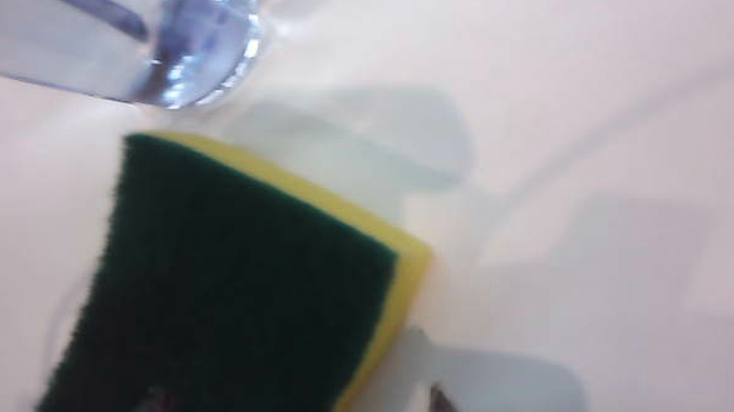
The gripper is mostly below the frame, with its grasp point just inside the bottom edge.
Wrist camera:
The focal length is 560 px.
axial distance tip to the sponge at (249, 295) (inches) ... 1.0
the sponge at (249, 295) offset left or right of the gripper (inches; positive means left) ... 0.6
